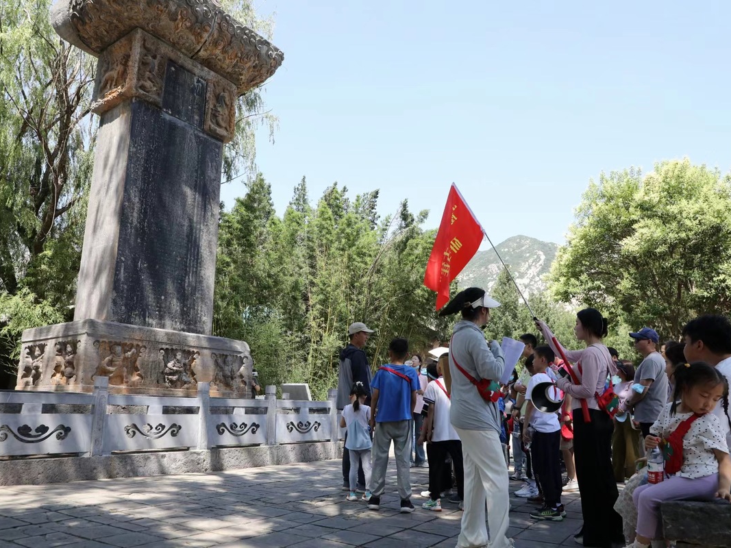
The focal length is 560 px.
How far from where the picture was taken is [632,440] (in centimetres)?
664

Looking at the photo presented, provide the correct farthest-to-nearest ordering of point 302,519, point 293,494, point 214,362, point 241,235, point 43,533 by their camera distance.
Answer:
point 241,235, point 214,362, point 293,494, point 302,519, point 43,533

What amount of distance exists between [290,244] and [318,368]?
5992 millimetres

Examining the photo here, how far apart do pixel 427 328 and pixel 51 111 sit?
15918mm

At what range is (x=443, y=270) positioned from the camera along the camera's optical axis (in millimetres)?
6480

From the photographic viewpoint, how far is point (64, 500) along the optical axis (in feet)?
15.3

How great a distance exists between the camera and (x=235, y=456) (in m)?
7.33

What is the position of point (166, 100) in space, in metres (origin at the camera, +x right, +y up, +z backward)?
(-3.06, 2.67, -8.51)

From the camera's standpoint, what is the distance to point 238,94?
10.0 metres

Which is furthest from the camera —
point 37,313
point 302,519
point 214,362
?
point 37,313

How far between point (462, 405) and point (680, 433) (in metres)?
1.27

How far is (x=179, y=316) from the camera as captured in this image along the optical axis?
321 inches

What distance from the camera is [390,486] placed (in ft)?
20.9

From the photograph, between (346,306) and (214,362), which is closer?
(214,362)

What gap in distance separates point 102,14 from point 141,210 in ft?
9.72

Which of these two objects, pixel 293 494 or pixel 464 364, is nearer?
pixel 464 364

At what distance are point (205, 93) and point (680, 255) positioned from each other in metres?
16.2

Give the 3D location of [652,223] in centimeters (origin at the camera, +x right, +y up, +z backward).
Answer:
(947, 166, -1877)

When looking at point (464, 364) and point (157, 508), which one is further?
point (157, 508)

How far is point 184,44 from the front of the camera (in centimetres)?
868

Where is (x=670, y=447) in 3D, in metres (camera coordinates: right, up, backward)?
(1.48, -0.85, -2.77)

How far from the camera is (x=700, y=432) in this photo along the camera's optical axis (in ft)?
8.68

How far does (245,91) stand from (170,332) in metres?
4.98
